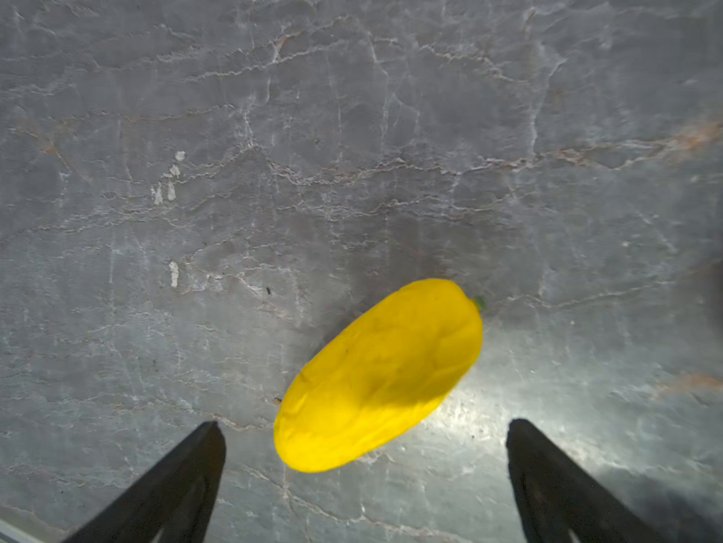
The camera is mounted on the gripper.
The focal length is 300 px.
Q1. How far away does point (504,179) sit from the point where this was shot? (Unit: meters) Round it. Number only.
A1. 0.15

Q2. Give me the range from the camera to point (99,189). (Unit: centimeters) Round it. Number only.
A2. 20

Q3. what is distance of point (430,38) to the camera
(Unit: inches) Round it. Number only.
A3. 6

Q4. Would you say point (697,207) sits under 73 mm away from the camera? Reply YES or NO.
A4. NO

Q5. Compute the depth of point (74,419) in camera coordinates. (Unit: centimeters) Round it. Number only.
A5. 22

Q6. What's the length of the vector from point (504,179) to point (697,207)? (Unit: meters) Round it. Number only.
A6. 0.08

